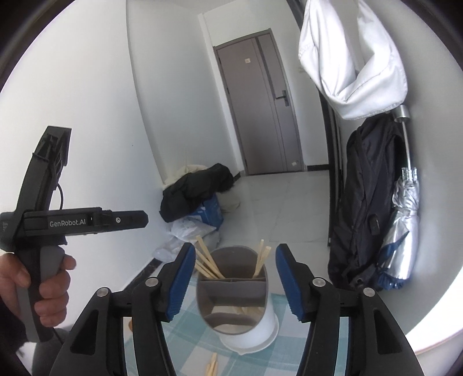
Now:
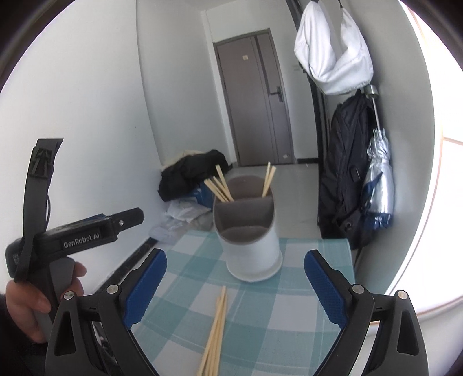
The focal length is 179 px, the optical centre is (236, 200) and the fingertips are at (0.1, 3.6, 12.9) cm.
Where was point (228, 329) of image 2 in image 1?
out of view
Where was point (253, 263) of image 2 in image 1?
[243, 341]
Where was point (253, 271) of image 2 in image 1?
[243, 347]
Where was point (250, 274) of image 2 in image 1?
[241, 349]
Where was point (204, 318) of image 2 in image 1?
out of view
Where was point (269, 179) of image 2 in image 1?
[263, 256]
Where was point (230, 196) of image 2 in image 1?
[217, 270]
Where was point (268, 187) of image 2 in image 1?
[261, 266]
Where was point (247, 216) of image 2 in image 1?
[237, 295]
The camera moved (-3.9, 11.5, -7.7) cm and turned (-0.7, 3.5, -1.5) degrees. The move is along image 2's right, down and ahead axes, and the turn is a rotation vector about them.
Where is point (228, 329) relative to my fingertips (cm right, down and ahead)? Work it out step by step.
Same point in image 1: out of view, so can't triangulate
Depth by eye ≈ 23.3 cm
Right of the camera ≈ -1.4 cm
Down from the camera ≈ 20.7 cm
Offset = (right, down, depth) - fingertips = (-1.4, 20.7, 23.3) - (0.1, 3.6, 12.9) = (-1.5, 17.1, 10.4) cm
Between the fingers? no
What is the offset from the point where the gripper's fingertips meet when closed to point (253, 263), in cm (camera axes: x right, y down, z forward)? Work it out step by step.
Same point in image 1: (243, 341)
Lens distortion: too large to triangulate
Depth by eye ≈ 29.4 cm
Right of the camera ≈ 2.9 cm
Down from the camera ≈ 10.8 cm
Offset = (right, down, depth) - fingertips = (2.9, 10.8, 29.4) - (0.1, 3.6, 12.9) = (2.8, 7.2, 16.5) cm
Between the fingers? no
